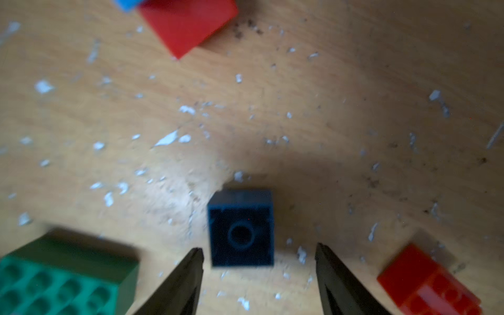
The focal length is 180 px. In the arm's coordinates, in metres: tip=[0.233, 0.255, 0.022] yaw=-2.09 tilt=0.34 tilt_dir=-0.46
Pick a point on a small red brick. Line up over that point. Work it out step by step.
Small red brick: at (428, 283)
Where the gripper would land: (256, 256)
Gap right in the image ≈ 0.090 m
Gap up in the image ≈ -0.011 m
Image right, in the arm's axes = (cos(yaw), sin(yaw)) = (cos(-2.09), sin(-2.09)) = (-0.496, -0.868)
Image up, in the arm's axes = (-sin(yaw), cos(yaw)) = (0.868, -0.496)
Move = gap right × image right + gap up × image up = 0.090 × (-0.496, -0.868) + (-0.011) × (0.868, -0.496) = (-0.054, -0.073) m
Target = tip + move = (0.233, 0.255) + (-0.054, -0.073) = (0.179, 0.182) m
Distance to move = √((-0.054)² + (-0.073)²) = 0.091 m
Lined up before the move (within 0.02 m)? 0.091 ≥ 0.02, so no
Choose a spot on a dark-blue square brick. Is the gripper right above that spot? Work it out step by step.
Dark-blue square brick: at (241, 228)
Where the gripper would land: (256, 256)
Gap right in the image ≈ -0.008 m
Gap up in the image ≈ 0.015 m
Image right, in the arm's axes = (cos(yaw), sin(yaw)) = (cos(-2.09), sin(-2.09)) = (-0.496, -0.868)
Image up, in the arm's axes = (-sin(yaw), cos(yaw)) = (0.868, -0.496)
Move = gap right × image right + gap up × image up = -0.008 × (-0.496, -0.868) + 0.015 × (0.868, -0.496) = (0.017, 0.000) m
Target = tip + move = (0.233, 0.255) + (0.017, 0.000) = (0.250, 0.255) m
Distance to move = √(0.017² + 0.000²) = 0.017 m
Lined up (within 0.02 m)? 0.017 < 0.02, so yes
